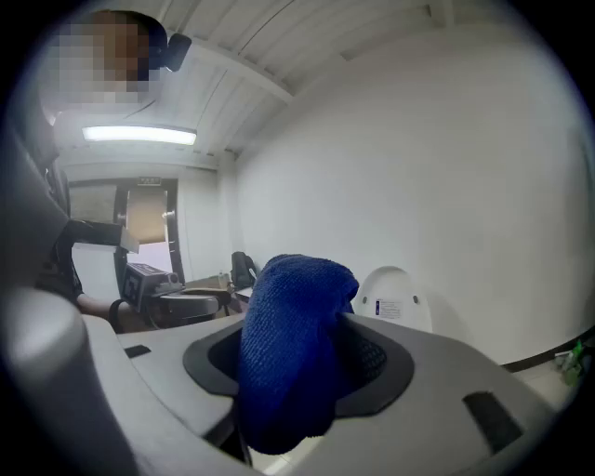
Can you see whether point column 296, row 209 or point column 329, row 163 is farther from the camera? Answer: Point column 296, row 209.
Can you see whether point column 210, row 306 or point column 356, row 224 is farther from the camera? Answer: Point column 356, row 224.
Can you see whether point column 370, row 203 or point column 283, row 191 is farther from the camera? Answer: Point column 283, row 191.
